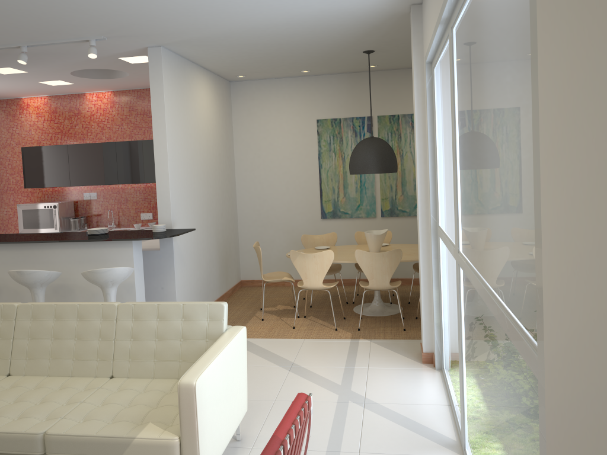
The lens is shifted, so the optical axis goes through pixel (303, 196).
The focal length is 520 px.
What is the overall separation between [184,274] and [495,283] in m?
4.51

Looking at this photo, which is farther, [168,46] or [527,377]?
[168,46]

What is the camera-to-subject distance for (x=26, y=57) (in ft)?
17.5

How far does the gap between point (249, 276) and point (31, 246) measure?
11.6 feet

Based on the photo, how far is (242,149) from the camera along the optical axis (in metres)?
8.12

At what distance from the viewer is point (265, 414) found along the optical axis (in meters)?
3.89

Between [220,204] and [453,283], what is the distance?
14.6 ft

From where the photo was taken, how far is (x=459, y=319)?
126 inches

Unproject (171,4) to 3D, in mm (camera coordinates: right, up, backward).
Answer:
(-1081, 1569, -4283)

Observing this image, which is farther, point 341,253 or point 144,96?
point 144,96

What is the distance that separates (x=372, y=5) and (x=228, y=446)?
3660 mm

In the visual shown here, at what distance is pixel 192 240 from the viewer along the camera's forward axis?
249 inches

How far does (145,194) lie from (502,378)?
285 inches

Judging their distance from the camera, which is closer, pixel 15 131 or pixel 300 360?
pixel 300 360

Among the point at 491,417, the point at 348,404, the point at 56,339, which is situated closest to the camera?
the point at 491,417

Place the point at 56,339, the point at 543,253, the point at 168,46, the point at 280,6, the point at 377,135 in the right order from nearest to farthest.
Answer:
1. the point at 543,253
2. the point at 56,339
3. the point at 280,6
4. the point at 168,46
5. the point at 377,135

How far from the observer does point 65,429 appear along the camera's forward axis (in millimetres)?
2888

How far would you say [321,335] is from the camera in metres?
5.69

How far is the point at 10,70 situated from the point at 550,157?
704 cm

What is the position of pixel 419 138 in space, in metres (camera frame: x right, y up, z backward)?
(1.02, 0.51, -4.63)

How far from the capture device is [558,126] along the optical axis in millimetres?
1038

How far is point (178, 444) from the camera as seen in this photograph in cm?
273

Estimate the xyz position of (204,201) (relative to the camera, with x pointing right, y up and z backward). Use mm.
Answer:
(-1277, -59, -6751)
